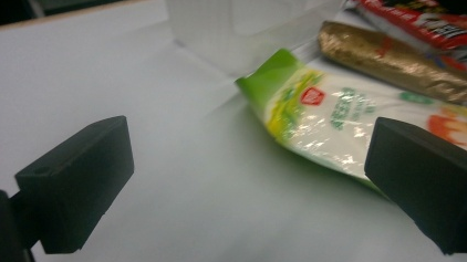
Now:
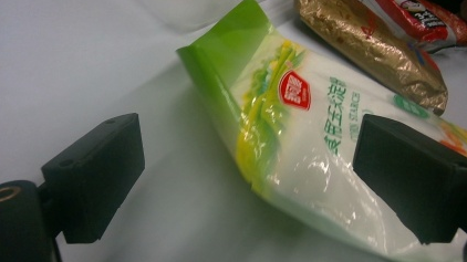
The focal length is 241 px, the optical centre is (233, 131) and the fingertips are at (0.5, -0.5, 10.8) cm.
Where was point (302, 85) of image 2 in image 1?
[319, 93]
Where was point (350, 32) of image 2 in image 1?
[364, 56]
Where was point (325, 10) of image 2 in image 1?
[342, 45]
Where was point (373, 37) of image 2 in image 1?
[387, 55]
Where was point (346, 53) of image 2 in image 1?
[366, 71]
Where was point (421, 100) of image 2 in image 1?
[448, 96]
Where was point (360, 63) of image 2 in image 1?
[380, 77]
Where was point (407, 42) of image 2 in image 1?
[427, 53]
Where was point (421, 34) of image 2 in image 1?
[442, 44]
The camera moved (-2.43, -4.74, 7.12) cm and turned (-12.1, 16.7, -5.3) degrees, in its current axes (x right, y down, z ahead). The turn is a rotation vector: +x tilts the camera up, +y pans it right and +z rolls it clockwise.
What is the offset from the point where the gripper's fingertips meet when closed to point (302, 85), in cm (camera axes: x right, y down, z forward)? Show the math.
Same point in image 1: (319, 93)
Lens distortion: small
Corrected for the turn = (319, 93) rotated by (12.1, -16.7, 5.3) degrees = (253, 47)
Disparity in x = 253 - 302 = -49 px
Pixels from centre = 253 - 233 = 20 px
Depth = (focal length * move right - pixels from centre * move ahead) / disparity = (241 * (-2.43) - 20 * 7.12) / (-49) = (-585.63 - 142.4) / (-49) = -728.03 / (-49) = 14.9 cm
Right of the camera = (x - centre x) * depth / focal length = (302 - 233) * 14.9 / 241 = 4.3 cm
Down from the camera = (y - centre y) * depth / focal length = (85 - 131) * 14.9 / 241 = -2.8 cm
From the fingertips = (right, down, depth) - fingertips = (4.3, -2.8, 14.9) - (0.5, -0.5, 10.8) = (3.8, -2.3, 4.1) cm
Between the fingers? no
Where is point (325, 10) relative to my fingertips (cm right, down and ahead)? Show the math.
Same point in image 1: (342, 45)
Lens distortion: small
Corrected for the turn = (342, 45) rotated by (12.1, -16.7, 5.3) degrees = (281, 1)
Disparity in x = 281 - 325 = -44 px
Pixels from centre = 281 - 233 = 48 px
Depth = (focal length * move right - pixels from centre * move ahead) / disparity = (241 * (-2.43) - 48 * 7.12) / (-44) = (-585.63 - 341.76) / (-44) = -927.39 / (-44) = 21.1 cm
Right of the camera: about 8.2 cm
Down from the camera: about -10.7 cm
From the fingertips = (right, down, depth) - fingertips = (8.2, -10.7, 21.1) - (0.5, -0.5, 10.8) = (7.7, -10.2, 10.3) cm
Between the fingers? no
